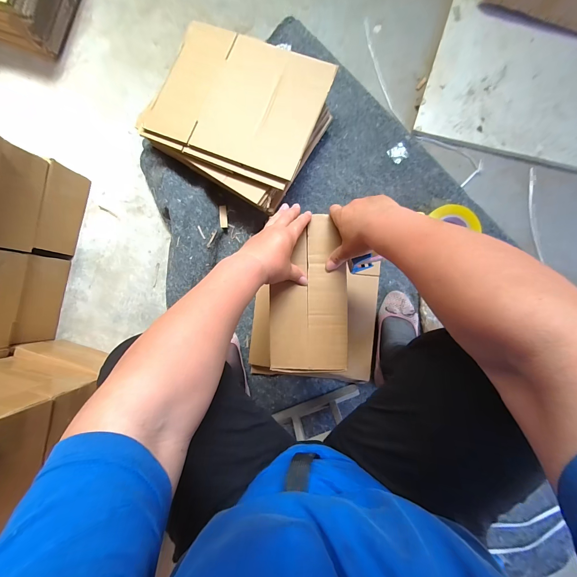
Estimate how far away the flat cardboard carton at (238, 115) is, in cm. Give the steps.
Opposite edges: (170, 71), (313, 129)
Actual span ≈ 35.6 cm
Span in the image = √((313 − 170)² + (129 − 71)²) = 154 px
Focal length ≈ 270 px
Distance = focal length × actual span ÷ span in the image = 270 × 35.6 ÷ 154 = 62.4 cm
